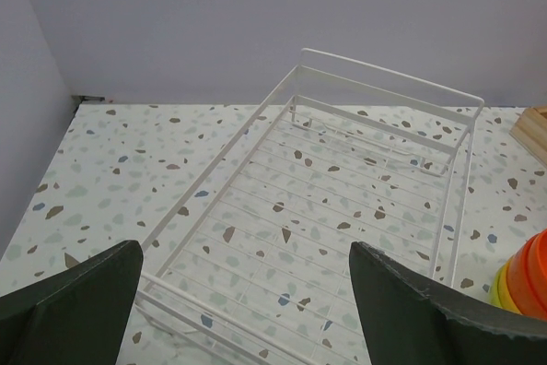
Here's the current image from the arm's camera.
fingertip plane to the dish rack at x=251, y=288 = 11.4 centimetres
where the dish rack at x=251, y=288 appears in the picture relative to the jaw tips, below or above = below
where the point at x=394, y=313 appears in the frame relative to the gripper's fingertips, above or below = below
